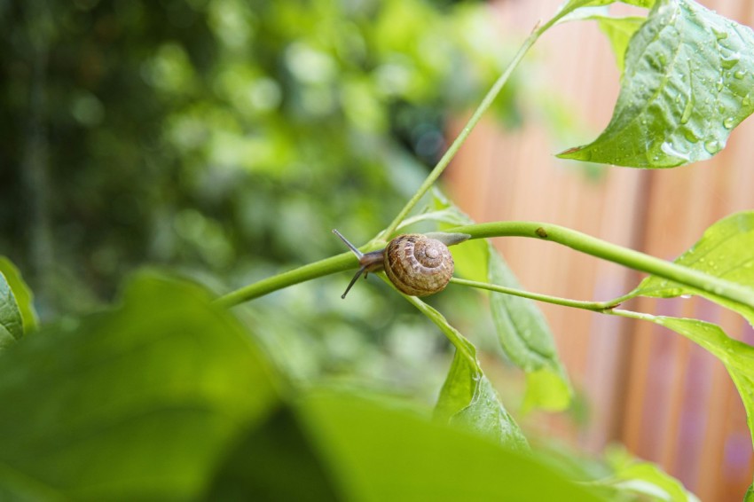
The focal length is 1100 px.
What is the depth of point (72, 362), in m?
0.213
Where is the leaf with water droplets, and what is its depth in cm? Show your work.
Pixel: (471, 390)
Edge pixels: (414, 296), (514, 449)
Size in the image = sqrt((514 - 414)**2 + (449 - 296)**2) = 183 px
Actual size ~ 5.2 cm
Distance from the camera = focal length * actual size / size in the image = 1100 * 5.2 / 183 = 31.3 cm
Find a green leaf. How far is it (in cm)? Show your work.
Pixel: (514, 318)
Edge pixels: (437, 191), (563, 409)
Size in the image = sqrt((563 - 437)**2 + (409 - 191)**2) = 252 px
Actual size ~ 8.9 cm
Distance from the camera = focal length * actual size / size in the image = 1100 * 8.9 / 252 = 38.8 cm
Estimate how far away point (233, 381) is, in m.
0.198
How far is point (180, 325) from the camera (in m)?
0.207
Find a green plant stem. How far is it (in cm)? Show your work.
Pixel: (467, 129)
Edge pixels: (385, 237), (553, 19)
Size in the image = sqrt((553 - 385)**2 + (237 - 19)**2) = 275 px
Actual size ~ 8.2 cm
Distance from the camera = focal length * actual size / size in the image = 1100 * 8.2 / 275 = 32.8 cm
